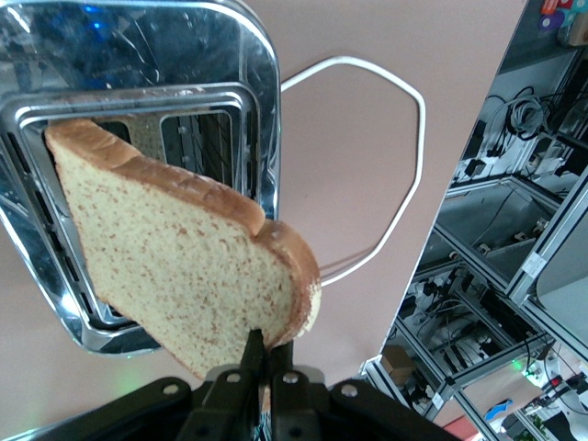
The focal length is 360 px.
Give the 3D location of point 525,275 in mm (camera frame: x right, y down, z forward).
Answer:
(757, 175, 1162)

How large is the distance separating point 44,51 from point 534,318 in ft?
4.776

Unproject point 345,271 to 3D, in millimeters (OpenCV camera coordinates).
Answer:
(87, 87, 627)

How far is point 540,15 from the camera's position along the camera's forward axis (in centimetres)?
130.1

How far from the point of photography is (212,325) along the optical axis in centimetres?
17.2

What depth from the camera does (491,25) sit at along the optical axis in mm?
453

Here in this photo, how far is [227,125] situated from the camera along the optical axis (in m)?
0.202

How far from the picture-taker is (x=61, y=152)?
6.27 inches

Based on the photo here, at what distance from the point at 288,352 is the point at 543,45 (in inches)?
69.50

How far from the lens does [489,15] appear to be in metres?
0.441

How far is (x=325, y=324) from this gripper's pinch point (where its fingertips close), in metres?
0.585

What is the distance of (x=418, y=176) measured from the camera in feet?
1.860

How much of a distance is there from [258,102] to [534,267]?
1242 millimetres

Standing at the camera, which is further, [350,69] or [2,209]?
[350,69]

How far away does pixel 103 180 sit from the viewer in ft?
0.521

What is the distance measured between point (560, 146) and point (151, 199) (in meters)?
2.283

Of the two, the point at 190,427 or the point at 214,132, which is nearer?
the point at 190,427

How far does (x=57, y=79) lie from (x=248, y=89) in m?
0.085

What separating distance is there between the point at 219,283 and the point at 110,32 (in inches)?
4.55

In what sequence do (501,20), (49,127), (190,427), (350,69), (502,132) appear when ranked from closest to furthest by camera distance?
(190,427) → (49,127) → (350,69) → (501,20) → (502,132)

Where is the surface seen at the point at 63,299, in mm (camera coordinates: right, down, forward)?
(-147, 49, 222)

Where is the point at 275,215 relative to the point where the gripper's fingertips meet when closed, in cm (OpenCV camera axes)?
(-0.4, -6.4, 8.5)

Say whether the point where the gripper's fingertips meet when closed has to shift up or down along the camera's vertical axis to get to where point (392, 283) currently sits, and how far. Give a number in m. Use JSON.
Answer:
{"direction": "down", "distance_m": 0.068}

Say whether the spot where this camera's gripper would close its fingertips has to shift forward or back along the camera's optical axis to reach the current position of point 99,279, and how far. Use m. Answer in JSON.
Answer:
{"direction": "forward", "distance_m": 0.045}

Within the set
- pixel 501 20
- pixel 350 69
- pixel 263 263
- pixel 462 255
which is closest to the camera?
pixel 263 263

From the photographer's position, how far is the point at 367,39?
1.290 feet

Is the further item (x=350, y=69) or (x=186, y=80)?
(x=350, y=69)
